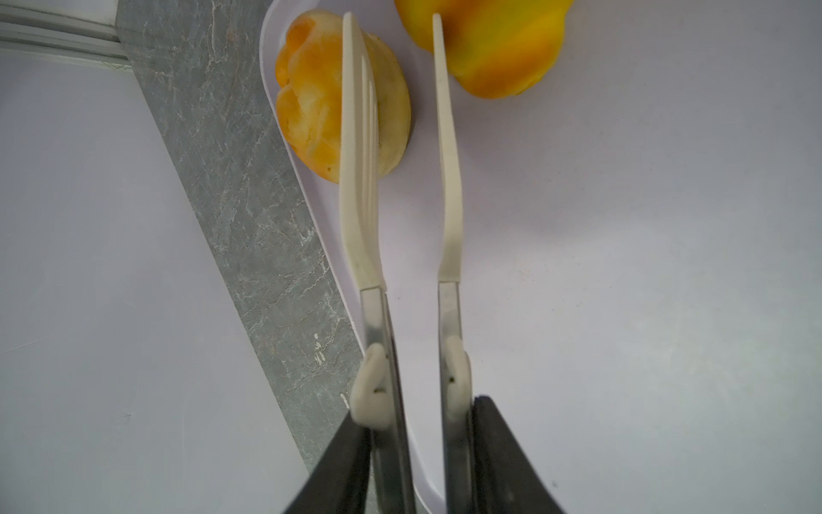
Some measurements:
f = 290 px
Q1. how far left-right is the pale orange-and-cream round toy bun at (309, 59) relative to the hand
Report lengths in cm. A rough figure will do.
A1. left 4

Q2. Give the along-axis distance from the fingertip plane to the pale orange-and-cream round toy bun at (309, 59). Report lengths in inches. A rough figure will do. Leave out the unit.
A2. 3

